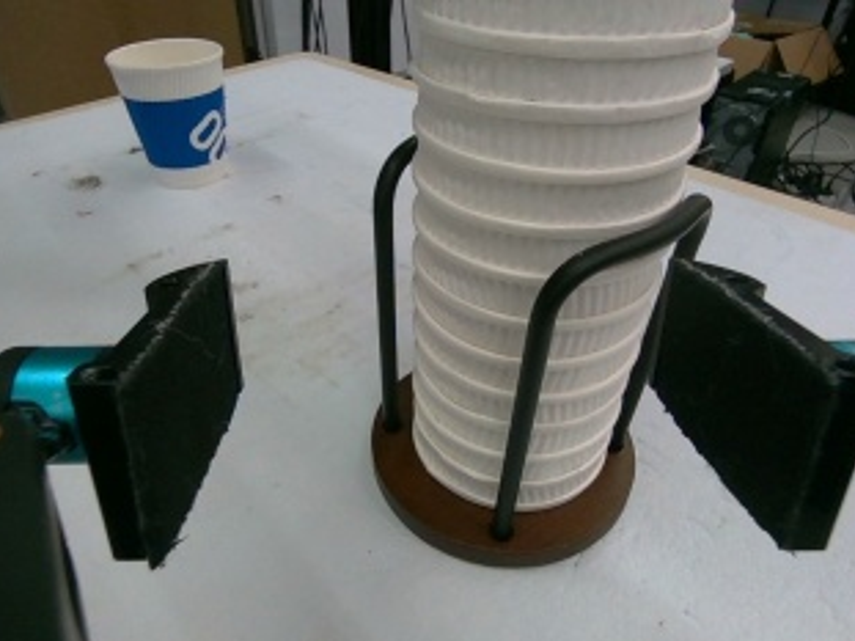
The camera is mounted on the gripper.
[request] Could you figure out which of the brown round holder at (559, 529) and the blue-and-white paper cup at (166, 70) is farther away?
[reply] I think the blue-and-white paper cup.
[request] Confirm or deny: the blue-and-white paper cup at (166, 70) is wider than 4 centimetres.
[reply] Yes.
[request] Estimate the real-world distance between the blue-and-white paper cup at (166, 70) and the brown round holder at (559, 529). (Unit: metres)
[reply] Somewhere around 0.375 metres.
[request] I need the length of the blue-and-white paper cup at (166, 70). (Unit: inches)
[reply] around 4.3 inches
